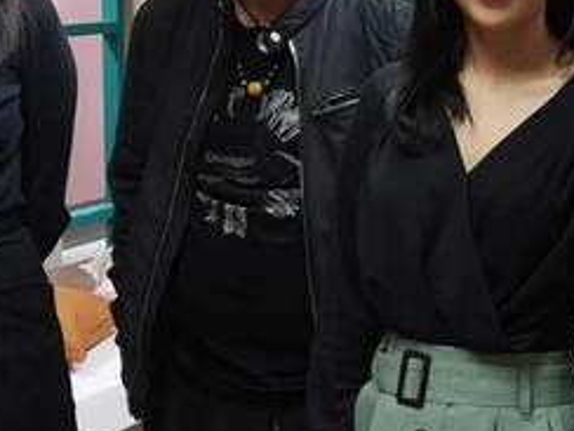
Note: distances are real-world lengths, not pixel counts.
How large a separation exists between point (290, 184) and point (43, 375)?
53cm

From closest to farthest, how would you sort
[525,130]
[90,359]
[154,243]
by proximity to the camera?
1. [525,130]
2. [154,243]
3. [90,359]

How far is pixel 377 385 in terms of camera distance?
1.41 m

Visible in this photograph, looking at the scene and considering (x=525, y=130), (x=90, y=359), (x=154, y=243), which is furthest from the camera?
(x=90, y=359)

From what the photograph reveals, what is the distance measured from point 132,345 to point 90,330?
4.41 feet

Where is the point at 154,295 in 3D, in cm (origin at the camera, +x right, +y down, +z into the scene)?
(-16, 10, 174)

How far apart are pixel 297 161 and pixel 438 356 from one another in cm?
40

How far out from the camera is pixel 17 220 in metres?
1.98

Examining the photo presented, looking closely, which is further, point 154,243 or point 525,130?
point 154,243

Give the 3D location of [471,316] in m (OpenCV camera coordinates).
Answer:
(0.18, 0.10, 1.33)

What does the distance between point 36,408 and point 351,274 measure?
705mm

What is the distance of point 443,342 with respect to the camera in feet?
4.47

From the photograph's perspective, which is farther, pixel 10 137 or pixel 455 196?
pixel 10 137

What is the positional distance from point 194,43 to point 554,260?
0.64m

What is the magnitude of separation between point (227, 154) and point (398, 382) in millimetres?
454

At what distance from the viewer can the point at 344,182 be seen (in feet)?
4.78

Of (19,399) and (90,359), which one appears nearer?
(19,399)

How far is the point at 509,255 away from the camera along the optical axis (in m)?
1.33

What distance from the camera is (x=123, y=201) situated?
1885 mm

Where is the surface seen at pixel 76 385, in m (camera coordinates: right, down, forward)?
(-0.44, 0.36, 2.96)

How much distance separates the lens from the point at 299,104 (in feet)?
5.45

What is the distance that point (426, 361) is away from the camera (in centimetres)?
136

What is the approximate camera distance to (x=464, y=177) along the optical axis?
1340mm
